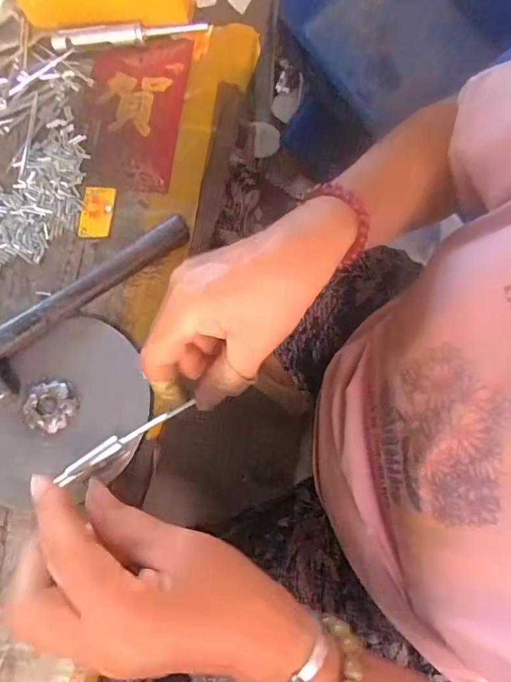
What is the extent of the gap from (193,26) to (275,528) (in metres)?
0.49

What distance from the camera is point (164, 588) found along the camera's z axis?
216mm

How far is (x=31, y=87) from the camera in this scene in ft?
1.25

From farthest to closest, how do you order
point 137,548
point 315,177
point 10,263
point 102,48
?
point 315,177, point 102,48, point 10,263, point 137,548

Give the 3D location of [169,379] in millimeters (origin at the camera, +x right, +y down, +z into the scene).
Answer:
(-54, 24, 276)

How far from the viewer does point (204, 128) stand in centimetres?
37.7

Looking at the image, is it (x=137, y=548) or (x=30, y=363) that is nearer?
(x=137, y=548)

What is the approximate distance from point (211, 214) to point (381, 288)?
9.32 inches

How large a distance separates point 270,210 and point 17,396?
0.33 meters

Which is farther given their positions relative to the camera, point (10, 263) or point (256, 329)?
point (10, 263)

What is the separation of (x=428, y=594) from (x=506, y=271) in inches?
8.28

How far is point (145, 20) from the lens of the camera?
0.40m

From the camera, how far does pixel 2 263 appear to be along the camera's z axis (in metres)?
0.34

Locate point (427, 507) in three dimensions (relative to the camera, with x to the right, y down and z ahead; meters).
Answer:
(0.112, 0.108, 0.278)

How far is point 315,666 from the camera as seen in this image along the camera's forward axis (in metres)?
0.23

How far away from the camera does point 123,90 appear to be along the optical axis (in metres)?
0.38

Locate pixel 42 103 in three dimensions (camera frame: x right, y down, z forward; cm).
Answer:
(-18.4, -20.5, 38.1)

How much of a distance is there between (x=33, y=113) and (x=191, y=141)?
0.14m

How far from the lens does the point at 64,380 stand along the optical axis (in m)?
0.29

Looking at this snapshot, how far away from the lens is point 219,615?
8.75 inches

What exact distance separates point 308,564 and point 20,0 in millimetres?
584

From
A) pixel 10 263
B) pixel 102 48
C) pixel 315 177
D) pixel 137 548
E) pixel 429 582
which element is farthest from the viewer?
pixel 315 177

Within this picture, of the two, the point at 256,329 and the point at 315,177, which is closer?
the point at 256,329
